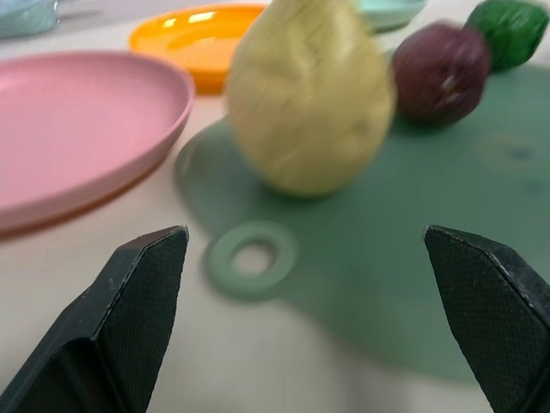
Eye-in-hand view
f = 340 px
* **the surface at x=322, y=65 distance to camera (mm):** 117
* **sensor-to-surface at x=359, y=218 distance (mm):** 149
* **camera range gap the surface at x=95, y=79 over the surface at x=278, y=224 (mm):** 109
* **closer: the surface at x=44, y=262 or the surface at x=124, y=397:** surface at x=124, y=397
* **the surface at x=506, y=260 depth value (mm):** 70
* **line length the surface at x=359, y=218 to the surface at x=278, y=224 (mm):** 36
